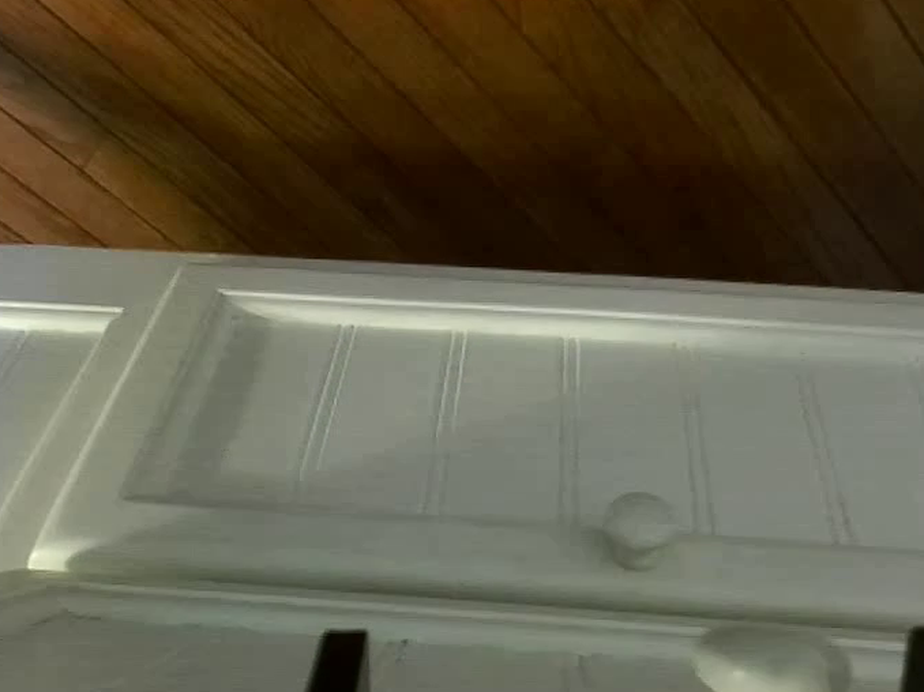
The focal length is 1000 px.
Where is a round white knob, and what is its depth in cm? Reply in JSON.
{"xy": [639, 516], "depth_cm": 35.4}
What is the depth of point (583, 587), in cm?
35.2
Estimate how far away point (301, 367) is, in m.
0.440
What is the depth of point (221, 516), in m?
0.374
